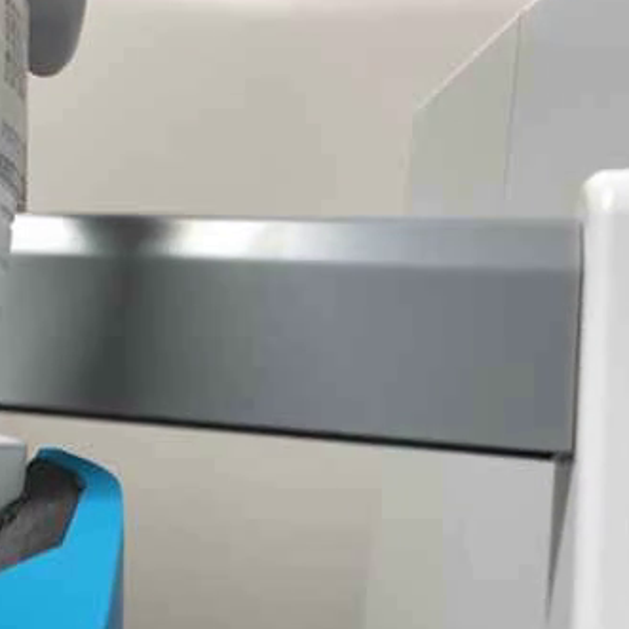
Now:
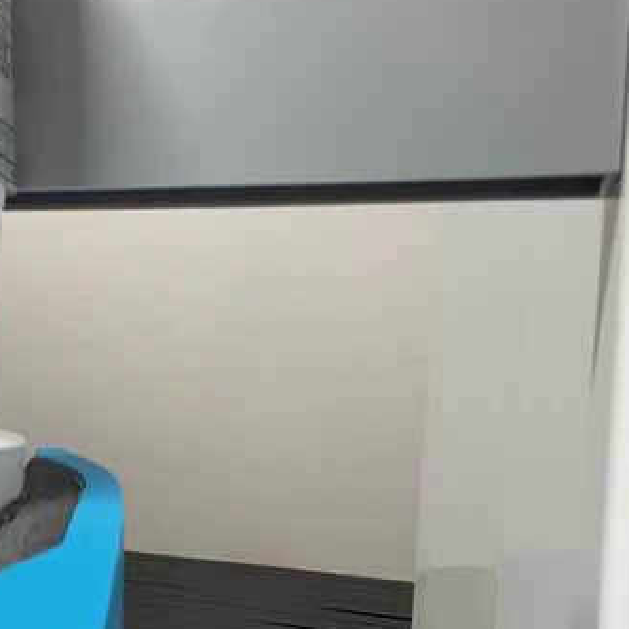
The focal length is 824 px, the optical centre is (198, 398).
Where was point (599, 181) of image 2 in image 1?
[550, 455]
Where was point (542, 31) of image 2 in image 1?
[508, 334]
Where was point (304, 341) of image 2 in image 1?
[243, 505]
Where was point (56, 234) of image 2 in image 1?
out of view
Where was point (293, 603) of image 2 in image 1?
out of view
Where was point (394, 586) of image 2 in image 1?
out of view
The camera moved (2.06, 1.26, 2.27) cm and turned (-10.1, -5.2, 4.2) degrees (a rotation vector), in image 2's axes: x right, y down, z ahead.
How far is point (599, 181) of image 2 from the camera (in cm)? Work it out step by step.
In image 1: (550, 455)
Lens distortion: too large to triangulate
Depth: about 14.0 cm
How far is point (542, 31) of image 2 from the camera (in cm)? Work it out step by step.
In image 1: (508, 334)
Lens distortion: too large to triangulate
Depth: about 13.9 cm
